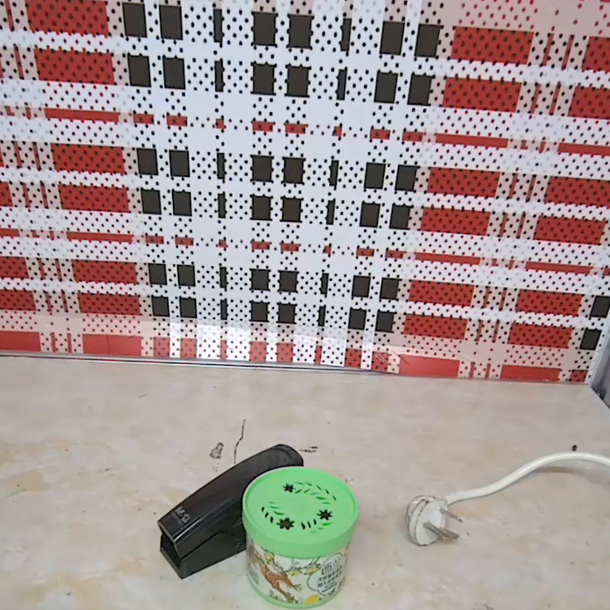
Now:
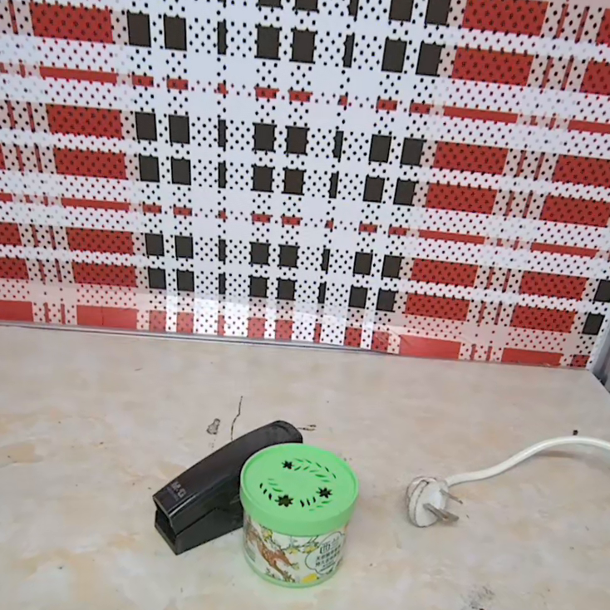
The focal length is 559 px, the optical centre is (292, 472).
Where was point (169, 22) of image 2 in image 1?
[168, 62]
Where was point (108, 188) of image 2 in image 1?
[112, 221]
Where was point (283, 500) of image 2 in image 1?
[285, 523]
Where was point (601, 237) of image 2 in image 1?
[594, 254]
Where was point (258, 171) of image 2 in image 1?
[257, 201]
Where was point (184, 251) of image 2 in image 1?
[186, 279]
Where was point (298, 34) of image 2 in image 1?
[292, 70]
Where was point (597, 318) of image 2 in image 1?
[594, 333]
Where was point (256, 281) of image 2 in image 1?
[257, 306]
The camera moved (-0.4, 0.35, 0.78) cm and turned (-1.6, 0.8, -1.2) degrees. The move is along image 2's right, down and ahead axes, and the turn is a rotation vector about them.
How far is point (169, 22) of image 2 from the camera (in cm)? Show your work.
In image 1: (168, 62)
Lens distortion: small, but non-square pixels can throw off triangulation
Depth ≈ 47.2 cm
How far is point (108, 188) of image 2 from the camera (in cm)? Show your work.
In image 1: (112, 221)
Lens distortion: small, but non-square pixels can throw off triangulation
Depth ≈ 54.8 cm
